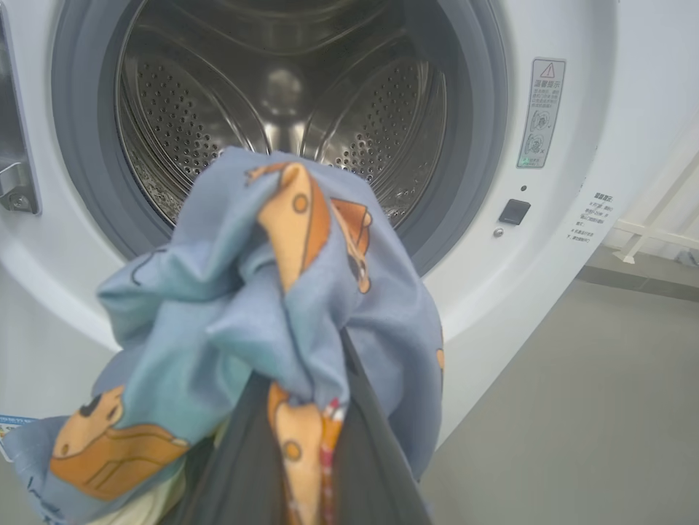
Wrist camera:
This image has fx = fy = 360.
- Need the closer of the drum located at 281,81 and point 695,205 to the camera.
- The drum located at 281,81
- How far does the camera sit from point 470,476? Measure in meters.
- Around 0.611 meters
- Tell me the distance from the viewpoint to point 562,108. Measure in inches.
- Around 10.8 inches
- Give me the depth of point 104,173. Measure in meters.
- Around 0.240 meters
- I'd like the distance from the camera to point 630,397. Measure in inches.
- Around 35.1 inches
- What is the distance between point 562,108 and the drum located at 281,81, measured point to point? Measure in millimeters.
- Around 377 millimeters
